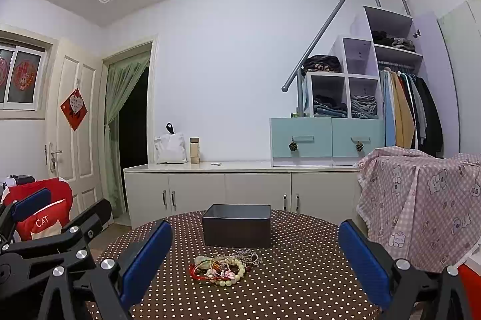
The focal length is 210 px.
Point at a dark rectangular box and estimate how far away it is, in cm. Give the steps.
Location: (232, 226)
Edge pixels: (202, 225), (270, 226)
Apparent size = √((270 − 202)² + (226 − 225)²) = 68 px
Actual size ≈ 13.7 cm
Distance from the camera = focal length × actual size ÷ apparent size = 210 × 13.7 ÷ 68 = 42.3 cm
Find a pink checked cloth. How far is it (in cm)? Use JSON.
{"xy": [426, 208], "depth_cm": 59.3}
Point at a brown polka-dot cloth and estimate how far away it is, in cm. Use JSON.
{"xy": [299, 314], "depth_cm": 20.8}
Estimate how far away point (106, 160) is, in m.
1.99
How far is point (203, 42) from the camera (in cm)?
157.5
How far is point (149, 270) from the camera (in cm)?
7.8
